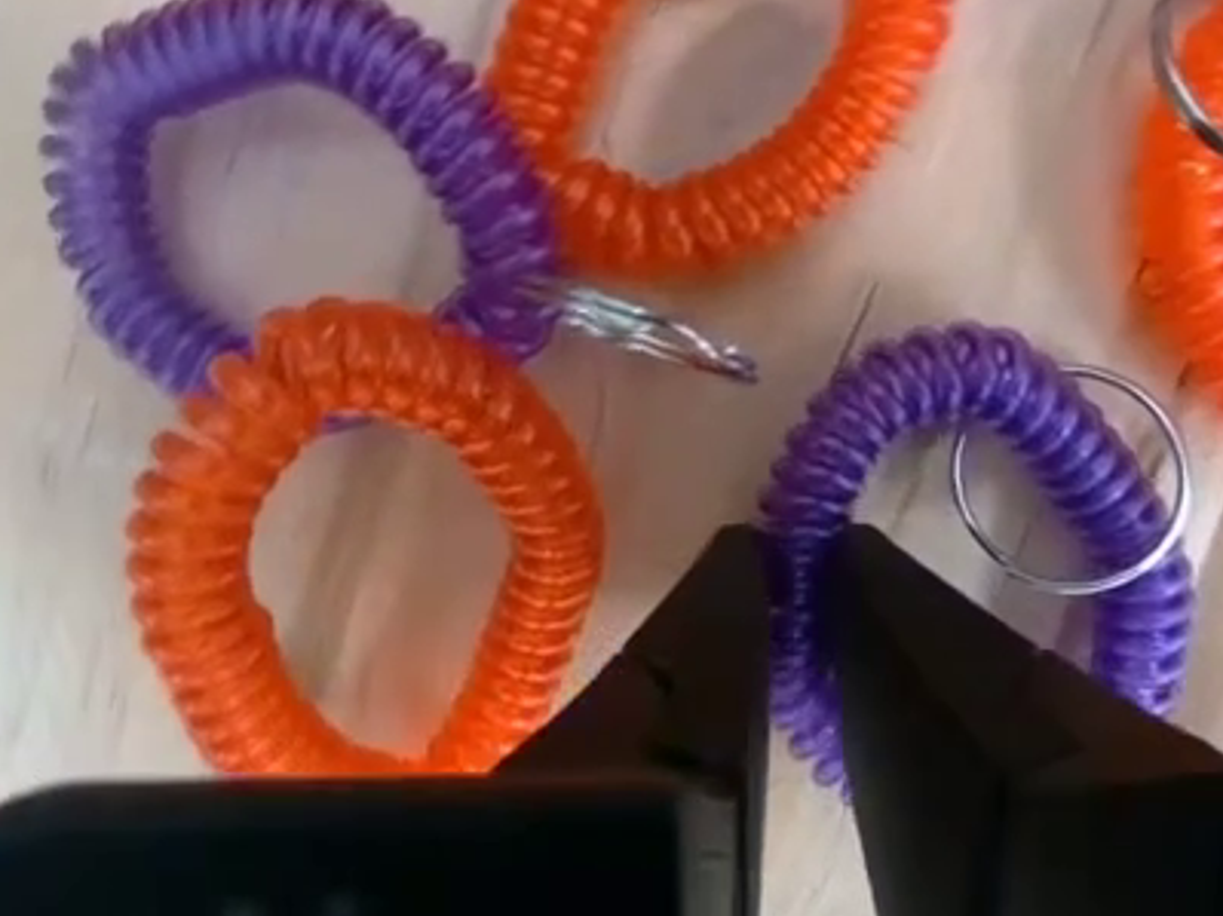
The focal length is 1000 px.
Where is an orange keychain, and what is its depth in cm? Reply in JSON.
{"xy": [350, 359], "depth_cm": 8.3}
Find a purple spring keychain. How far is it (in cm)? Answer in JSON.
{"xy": [957, 378], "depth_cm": 8.9}
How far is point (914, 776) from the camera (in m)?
0.07
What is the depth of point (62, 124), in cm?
8.8
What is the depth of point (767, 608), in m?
0.09
